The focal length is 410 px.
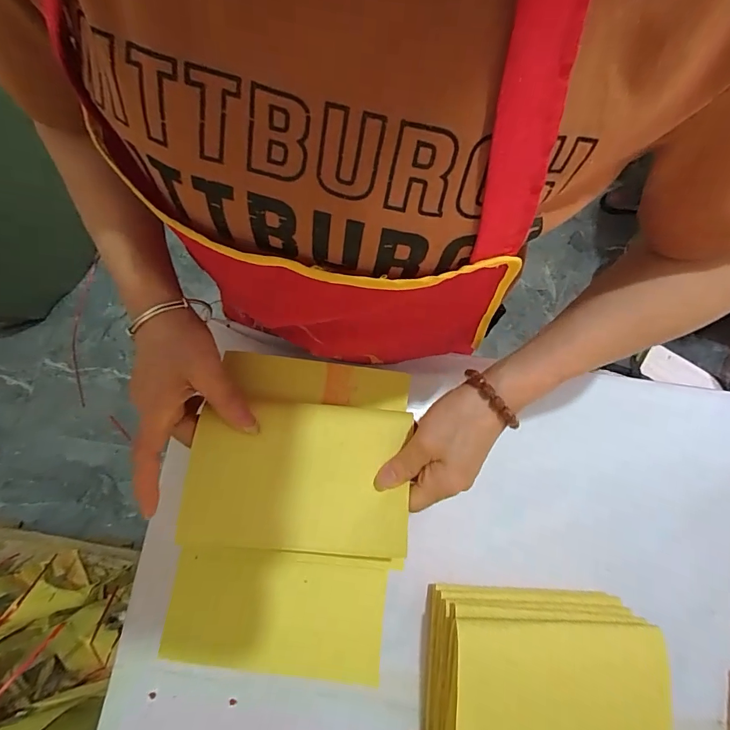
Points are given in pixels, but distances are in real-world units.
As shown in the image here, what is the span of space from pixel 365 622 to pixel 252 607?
85 millimetres

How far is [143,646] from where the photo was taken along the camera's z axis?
0.362 m

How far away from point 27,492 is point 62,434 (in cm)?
18.7

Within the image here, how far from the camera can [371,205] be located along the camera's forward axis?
0.525 ft

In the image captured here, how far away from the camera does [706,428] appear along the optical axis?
0.427 m

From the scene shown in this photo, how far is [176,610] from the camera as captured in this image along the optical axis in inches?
11.79

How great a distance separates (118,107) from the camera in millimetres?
159

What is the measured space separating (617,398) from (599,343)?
0.824ft

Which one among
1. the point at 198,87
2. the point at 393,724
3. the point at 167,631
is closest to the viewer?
the point at 198,87

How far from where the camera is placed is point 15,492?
4.050 ft

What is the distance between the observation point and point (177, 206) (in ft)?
0.620

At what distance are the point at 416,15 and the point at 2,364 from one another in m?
1.692

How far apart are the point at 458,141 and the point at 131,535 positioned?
142.7 centimetres

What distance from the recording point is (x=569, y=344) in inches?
10.50

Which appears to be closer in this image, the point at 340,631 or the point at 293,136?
the point at 293,136

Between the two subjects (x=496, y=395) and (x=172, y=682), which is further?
(x=172, y=682)

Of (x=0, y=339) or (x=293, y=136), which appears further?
(x=0, y=339)

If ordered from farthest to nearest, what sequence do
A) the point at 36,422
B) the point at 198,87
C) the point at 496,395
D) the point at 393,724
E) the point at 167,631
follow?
the point at 36,422
the point at 393,724
the point at 167,631
the point at 496,395
the point at 198,87

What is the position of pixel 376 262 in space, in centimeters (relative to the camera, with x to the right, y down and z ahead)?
(0.5, -4.5, 17.9)

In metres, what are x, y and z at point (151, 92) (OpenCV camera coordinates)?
(-0.077, -0.099, 0.148)

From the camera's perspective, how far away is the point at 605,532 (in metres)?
0.434

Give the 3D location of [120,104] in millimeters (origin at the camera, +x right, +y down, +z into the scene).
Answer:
(-94, -101, 157)

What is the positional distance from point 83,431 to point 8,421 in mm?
231
